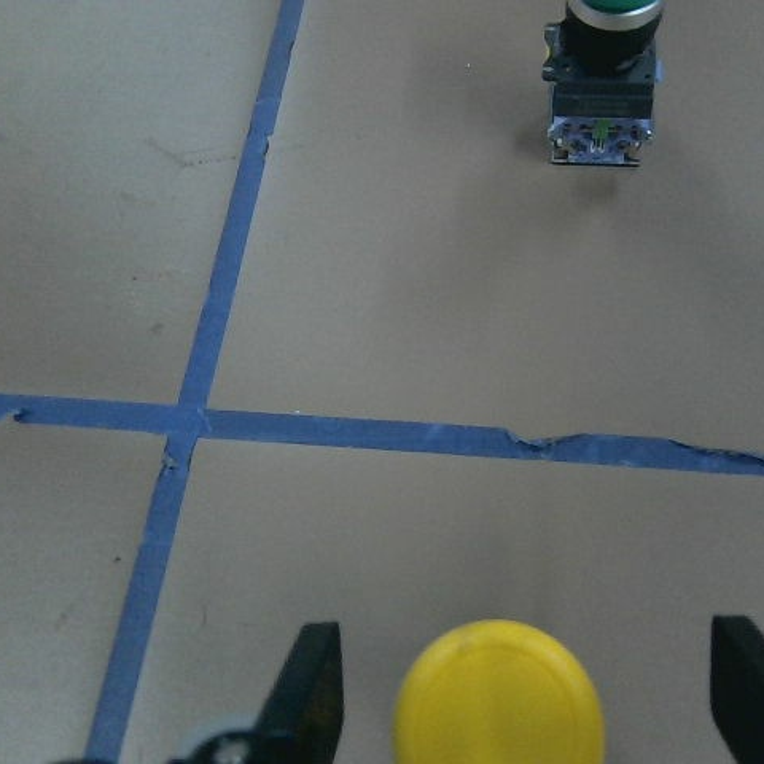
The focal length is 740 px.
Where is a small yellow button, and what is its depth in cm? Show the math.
Position in the image: (494, 693)
Endpoints: (401, 692), (594, 692)
Size in the image = 594 - 401 = 193 px
True size: about 4.6 cm
Distance = focal length * true size / size in the image = 740 * 4.6 / 193 = 17.6 cm
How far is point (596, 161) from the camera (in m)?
0.269
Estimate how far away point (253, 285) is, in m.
0.261
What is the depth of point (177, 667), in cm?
21.1
